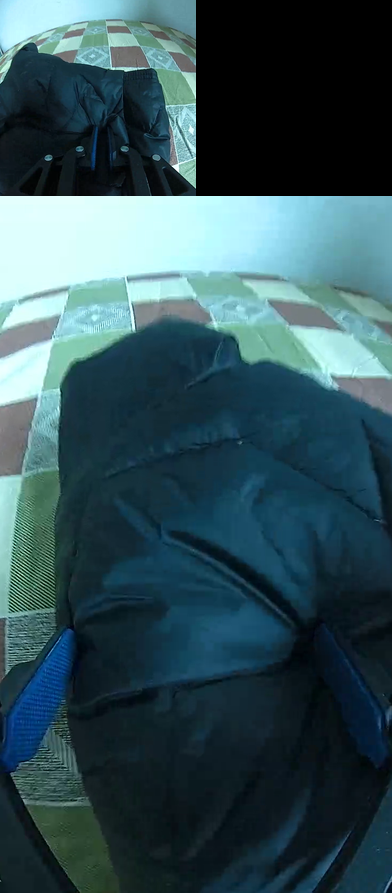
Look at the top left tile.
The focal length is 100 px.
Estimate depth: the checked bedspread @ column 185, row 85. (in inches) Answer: Looks like 7.0 inches.
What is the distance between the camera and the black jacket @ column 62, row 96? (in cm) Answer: Roughly 11.7 centimeters from the viewpoint.
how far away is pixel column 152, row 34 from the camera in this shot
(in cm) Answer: It's 33.9 centimeters away.
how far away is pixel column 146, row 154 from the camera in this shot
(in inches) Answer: The camera is 3.3 inches from pixel column 146, row 154.
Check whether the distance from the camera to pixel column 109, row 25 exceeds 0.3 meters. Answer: Yes.
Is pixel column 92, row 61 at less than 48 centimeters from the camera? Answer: Yes.
